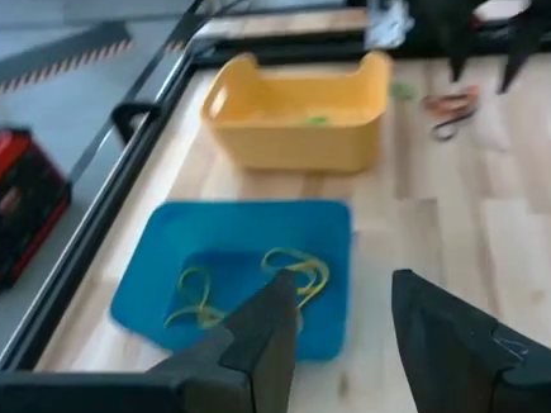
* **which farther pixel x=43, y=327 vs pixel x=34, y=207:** pixel x=34, y=207
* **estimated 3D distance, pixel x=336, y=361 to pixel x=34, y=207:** 1632 millimetres
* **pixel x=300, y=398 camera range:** 315 millimetres
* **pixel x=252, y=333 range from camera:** 70 millimetres
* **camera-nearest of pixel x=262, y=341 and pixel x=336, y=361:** pixel x=262, y=341
